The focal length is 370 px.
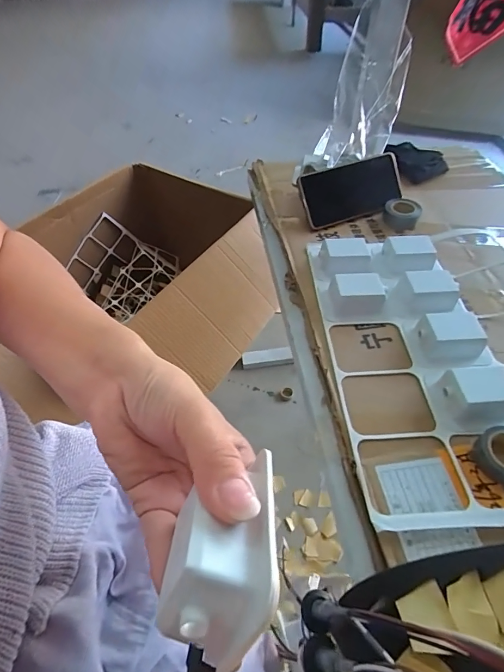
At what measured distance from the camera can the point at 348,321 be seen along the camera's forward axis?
1.409 feet

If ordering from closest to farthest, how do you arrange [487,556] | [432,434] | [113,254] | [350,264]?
[487,556]
[432,434]
[350,264]
[113,254]

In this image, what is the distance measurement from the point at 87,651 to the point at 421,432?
29.7 centimetres

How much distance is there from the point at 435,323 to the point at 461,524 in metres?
0.190

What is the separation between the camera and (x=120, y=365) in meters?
0.218

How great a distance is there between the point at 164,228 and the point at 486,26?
2233 mm

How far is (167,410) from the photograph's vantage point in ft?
0.627

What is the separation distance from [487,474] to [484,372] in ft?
0.297

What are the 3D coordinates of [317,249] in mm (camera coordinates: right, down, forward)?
(89, -118, 514)

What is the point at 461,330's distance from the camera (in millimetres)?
383

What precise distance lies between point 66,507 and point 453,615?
28.0 cm

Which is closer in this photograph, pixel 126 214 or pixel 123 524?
pixel 123 524

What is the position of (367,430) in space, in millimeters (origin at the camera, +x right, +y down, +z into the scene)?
(106, 87, 345)

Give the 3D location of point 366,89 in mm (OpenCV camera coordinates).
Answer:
(193, -417, 635)

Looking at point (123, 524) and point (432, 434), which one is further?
point (432, 434)

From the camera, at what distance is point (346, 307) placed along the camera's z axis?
428 mm

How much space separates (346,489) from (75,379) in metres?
0.237

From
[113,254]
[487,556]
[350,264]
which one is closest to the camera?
[487,556]

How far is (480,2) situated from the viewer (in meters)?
1.985

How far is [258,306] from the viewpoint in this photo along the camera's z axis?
0.767 meters

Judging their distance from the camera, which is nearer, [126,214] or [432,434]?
[432,434]

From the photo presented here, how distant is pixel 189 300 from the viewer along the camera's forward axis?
0.705m

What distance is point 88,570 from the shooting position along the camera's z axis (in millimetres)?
246
